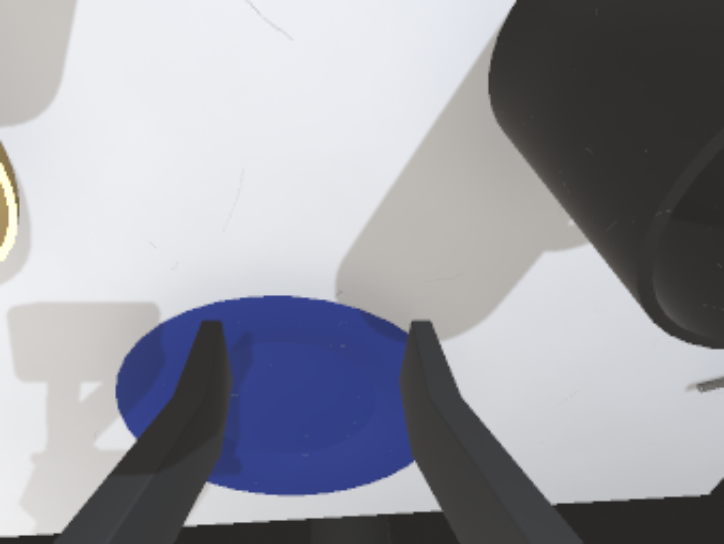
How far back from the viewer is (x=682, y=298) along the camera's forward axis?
0.132 metres

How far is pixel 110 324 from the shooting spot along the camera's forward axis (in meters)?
0.246

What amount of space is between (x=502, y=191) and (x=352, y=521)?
0.412 meters

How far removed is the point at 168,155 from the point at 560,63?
0.481ft

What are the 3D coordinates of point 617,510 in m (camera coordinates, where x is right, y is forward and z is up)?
(1.100, 2.085, -1.053)

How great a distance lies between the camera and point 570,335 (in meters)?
0.279

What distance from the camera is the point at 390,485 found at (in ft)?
1.244

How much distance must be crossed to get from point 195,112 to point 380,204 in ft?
0.288

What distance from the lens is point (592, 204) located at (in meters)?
0.119

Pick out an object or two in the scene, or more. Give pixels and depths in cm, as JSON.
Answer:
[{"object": "plate", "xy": [285, 393], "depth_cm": 28.8}, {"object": "mug", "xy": [669, 88], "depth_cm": 9.9}]

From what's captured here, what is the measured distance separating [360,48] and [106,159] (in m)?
0.114

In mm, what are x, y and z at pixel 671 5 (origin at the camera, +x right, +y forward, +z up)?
(64, 110, 56)

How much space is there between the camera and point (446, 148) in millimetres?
202

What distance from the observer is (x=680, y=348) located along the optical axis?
0.962ft

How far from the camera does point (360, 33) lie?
0.172 metres
